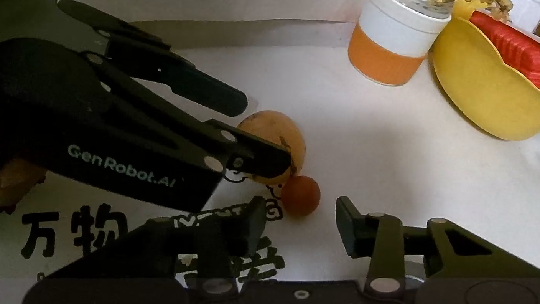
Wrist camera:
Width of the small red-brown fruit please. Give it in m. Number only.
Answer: 0.024
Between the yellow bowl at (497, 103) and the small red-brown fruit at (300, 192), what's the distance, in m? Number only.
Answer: 0.212
